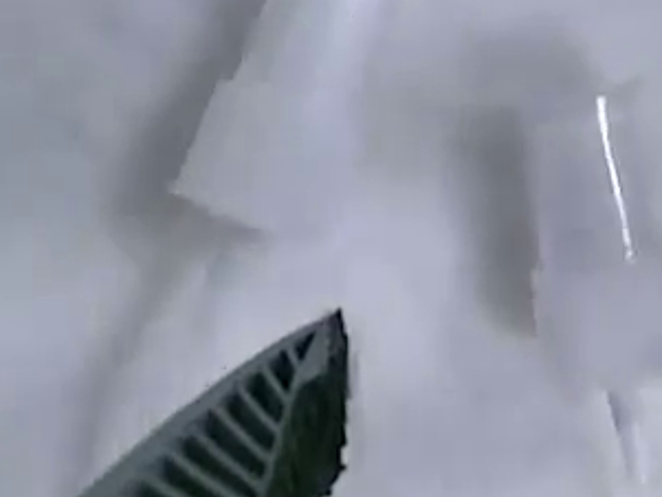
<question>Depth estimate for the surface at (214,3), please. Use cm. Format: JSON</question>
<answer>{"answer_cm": 14.9}</answer>
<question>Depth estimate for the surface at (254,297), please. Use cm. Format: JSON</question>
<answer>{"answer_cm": 15.4}</answer>
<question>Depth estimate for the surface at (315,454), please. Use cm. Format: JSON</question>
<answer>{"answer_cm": 11.3}</answer>
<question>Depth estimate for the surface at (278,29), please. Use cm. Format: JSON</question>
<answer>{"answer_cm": 14.2}</answer>
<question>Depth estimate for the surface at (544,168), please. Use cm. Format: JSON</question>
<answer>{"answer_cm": 15.2}</answer>
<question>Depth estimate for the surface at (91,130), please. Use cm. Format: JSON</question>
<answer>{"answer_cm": 15.1}</answer>
